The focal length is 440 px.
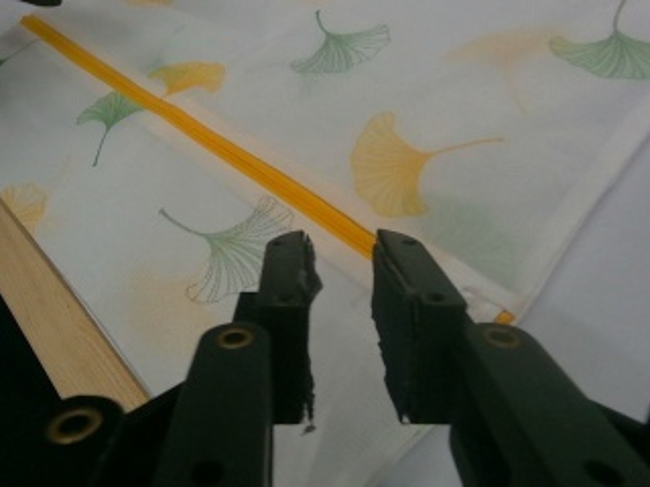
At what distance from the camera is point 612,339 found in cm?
13.9

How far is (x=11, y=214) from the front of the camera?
0.22 metres

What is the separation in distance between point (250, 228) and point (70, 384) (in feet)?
0.34

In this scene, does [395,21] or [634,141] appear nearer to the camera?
[634,141]

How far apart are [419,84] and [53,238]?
0.621ft

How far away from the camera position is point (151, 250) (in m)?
0.19

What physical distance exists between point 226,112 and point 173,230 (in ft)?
0.24

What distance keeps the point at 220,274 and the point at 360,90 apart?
11.4cm

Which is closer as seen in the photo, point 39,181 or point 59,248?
point 59,248

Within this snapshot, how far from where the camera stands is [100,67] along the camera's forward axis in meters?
0.28

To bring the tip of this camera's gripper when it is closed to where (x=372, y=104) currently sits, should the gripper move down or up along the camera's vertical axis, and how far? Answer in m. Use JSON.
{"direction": "up", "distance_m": 0.072}

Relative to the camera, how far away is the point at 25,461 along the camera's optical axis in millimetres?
49

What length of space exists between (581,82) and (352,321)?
14.4 cm

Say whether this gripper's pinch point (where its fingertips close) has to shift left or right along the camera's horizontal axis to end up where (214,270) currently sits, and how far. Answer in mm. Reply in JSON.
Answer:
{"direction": "left", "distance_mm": 49}

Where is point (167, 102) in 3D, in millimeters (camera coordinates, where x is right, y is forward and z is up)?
(-88, 243, 79)

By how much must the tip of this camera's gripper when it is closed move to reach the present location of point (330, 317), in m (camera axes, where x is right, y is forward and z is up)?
(-0.002, 0.046, -0.020)

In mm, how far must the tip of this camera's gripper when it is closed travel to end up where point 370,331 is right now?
48

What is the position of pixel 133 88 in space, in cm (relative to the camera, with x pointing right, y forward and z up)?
(-11.5, 25.7, 9.3)

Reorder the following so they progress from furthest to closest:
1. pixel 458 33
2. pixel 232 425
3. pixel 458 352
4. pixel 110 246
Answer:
1. pixel 458 33
2. pixel 110 246
3. pixel 458 352
4. pixel 232 425

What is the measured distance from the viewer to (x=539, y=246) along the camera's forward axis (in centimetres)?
15.8

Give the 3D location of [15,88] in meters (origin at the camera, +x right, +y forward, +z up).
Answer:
(-0.207, 0.283, 0.104)

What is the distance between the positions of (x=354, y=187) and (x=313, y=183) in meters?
0.02

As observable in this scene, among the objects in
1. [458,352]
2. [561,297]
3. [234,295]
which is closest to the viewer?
[458,352]

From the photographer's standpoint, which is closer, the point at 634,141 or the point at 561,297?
the point at 561,297

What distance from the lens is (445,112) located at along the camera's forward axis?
0.20 m

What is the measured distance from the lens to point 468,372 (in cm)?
6.8

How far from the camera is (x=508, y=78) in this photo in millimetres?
203
